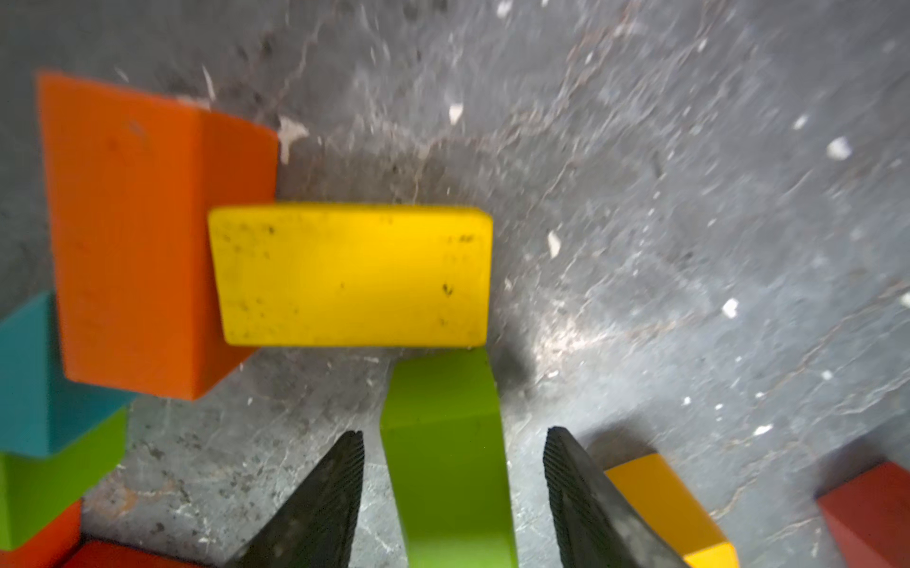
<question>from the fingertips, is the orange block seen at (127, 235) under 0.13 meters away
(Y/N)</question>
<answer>Y.</answer>
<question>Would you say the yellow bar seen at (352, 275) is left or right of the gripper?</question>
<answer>The answer is left.</answer>
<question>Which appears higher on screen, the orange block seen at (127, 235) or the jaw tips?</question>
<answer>The orange block seen at (127, 235) is higher in the camera image.</answer>
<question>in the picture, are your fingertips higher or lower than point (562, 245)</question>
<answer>The fingertips are lower in the picture.</answer>
